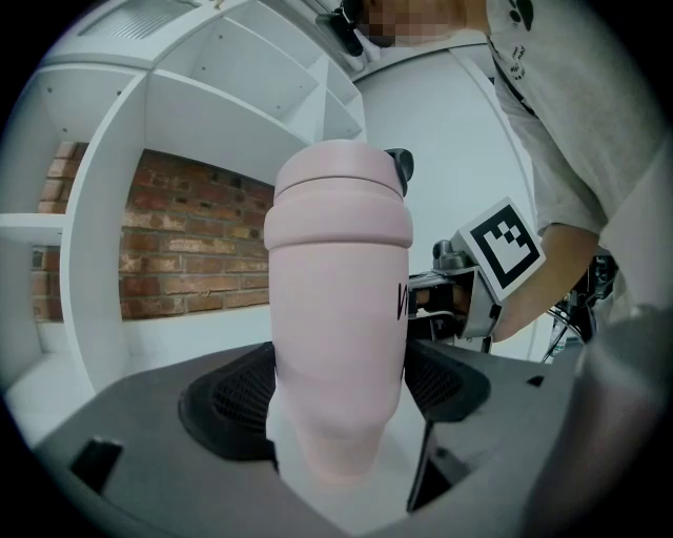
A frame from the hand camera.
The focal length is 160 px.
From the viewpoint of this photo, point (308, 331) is 6.2 centimetres away.
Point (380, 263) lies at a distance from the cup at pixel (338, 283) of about 1.9 centimetres.
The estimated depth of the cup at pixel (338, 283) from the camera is 6.1 centimetres.
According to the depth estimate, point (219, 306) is 42.0 centimetres from the camera.
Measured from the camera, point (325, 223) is 6.1 centimetres away.
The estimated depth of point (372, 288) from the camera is 6.3 centimetres.
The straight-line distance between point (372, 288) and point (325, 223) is 3.2 centimetres.
